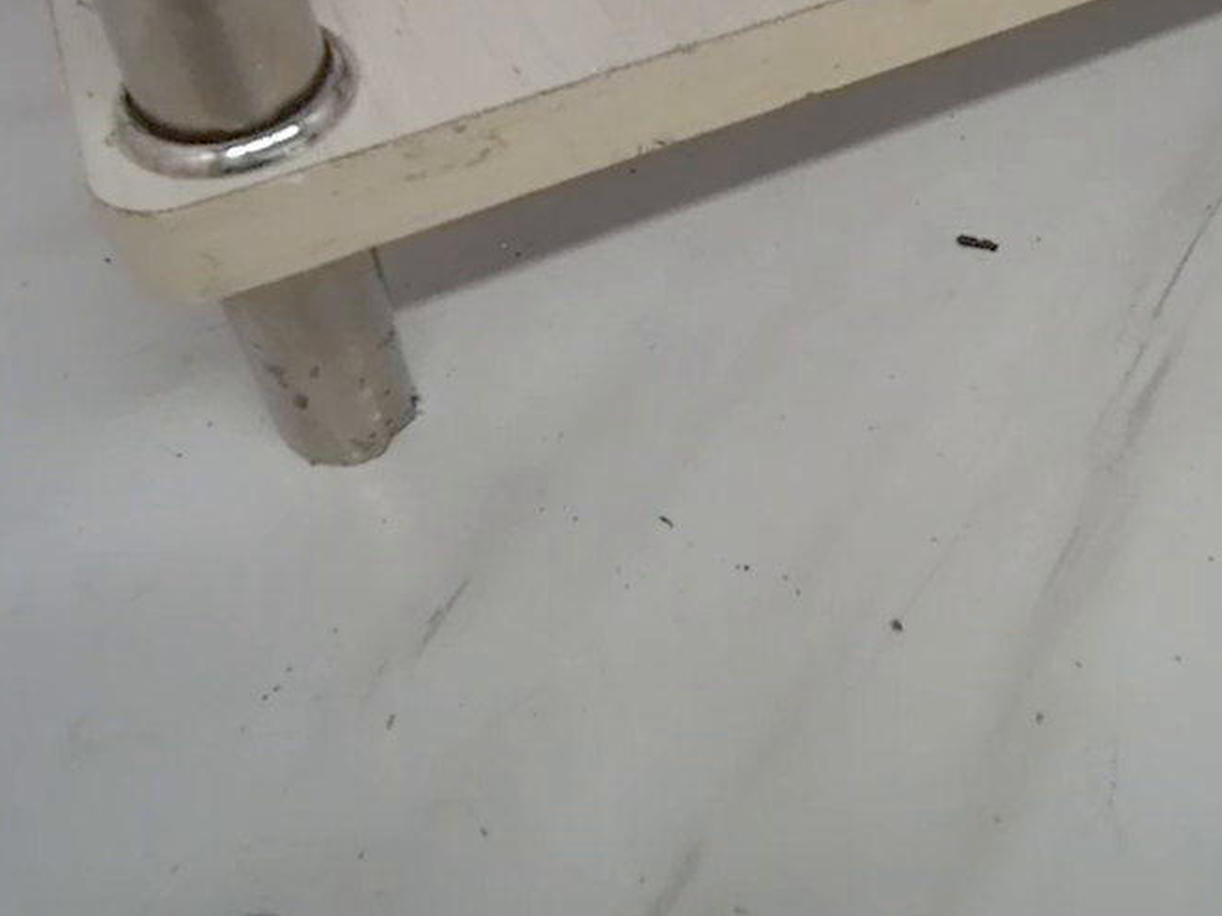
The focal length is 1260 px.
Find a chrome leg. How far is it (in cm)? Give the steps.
Position in the image: (321, 336)
Opposite edges: (262, 390), (400, 346)
Size in the image = √((400 - 262)² + (390 - 346)²) = 145 px
Actual size ≈ 2.2 cm
Depth = focal length · actual size / size in the image = 1260 · 2.2 / 145 = 19.1 cm
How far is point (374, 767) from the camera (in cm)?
17.7
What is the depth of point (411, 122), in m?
0.166
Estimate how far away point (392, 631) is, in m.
0.190
